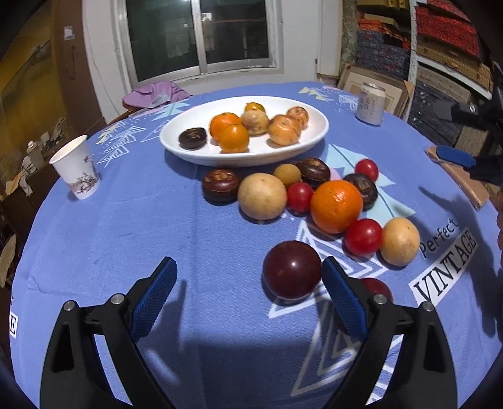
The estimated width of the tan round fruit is 44 millimetres.
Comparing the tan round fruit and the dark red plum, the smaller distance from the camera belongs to the dark red plum.
